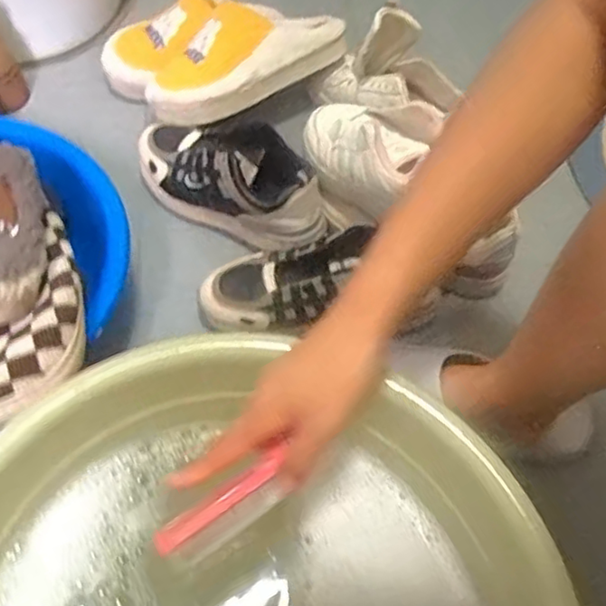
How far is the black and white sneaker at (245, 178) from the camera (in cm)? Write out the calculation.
Edges: (146, 185), (318, 186)
Real span across the view: about 19.2 cm
Apparent span = sqrt((318 - 146)^2 + (186 - 185)^2) = 172 px
Focal length: about 630 px
Depth = focal length * real span / apparent span = 630 * 19.2 / 172 = 70.3 cm
